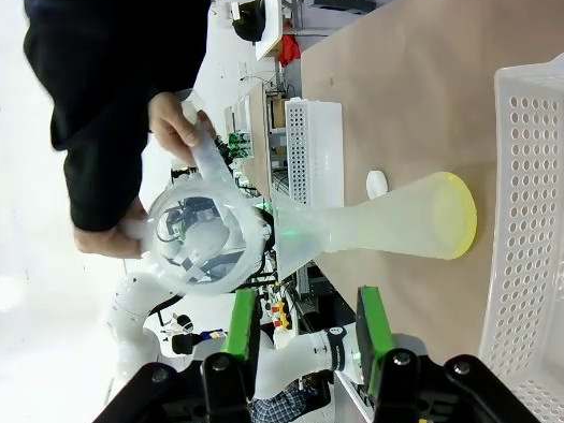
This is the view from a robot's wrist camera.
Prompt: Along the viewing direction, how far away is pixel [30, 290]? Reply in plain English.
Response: Pixel [30, 290] sits about 419 cm away.

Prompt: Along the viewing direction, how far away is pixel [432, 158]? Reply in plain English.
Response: Pixel [432, 158] sits about 47 cm away.

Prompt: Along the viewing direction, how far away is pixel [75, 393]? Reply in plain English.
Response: Pixel [75, 393] sits about 343 cm away.

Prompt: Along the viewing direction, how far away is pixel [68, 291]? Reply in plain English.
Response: Pixel [68, 291] sits about 435 cm away.

